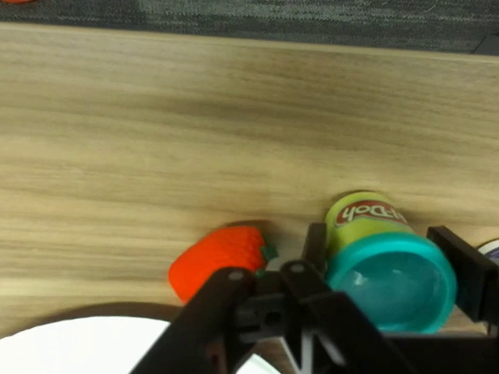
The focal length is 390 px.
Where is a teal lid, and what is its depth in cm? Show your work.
Position in the image: (392, 270)
Edges: (355, 242), (445, 320)
Span in pixels = sqrt((445 - 355)**2 + (320 - 242)**2) = 119 px
Real span ~ 4.6 cm
Distance = focal length * real span / span in pixels = 390 * 4.6 / 119 = 15.1 cm
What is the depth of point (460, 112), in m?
0.176
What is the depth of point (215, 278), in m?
0.116
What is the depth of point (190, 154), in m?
0.175
